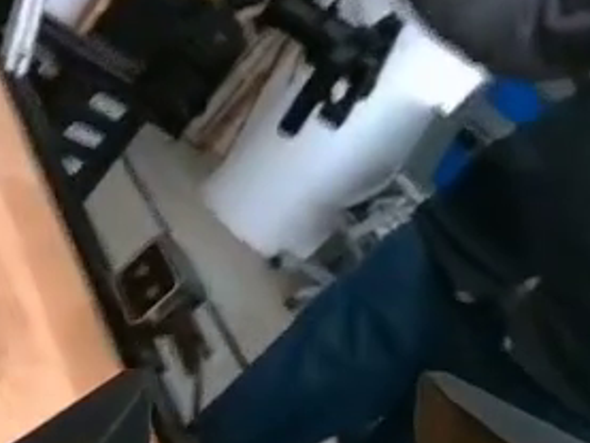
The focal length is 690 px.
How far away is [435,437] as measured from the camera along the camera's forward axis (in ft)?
0.323

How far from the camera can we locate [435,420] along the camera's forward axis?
99 mm

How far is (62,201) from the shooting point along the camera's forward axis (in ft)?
1.549

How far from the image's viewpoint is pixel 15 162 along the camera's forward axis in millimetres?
476

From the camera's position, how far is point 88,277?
0.422 metres

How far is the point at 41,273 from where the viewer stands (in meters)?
0.393

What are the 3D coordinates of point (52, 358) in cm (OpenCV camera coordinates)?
(-12.6, 7.1, 34.1)

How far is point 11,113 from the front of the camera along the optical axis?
536 mm

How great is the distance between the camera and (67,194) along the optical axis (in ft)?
1.569

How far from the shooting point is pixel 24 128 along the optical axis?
533 mm

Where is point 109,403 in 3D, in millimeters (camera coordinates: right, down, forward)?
(-25, 24, 88)
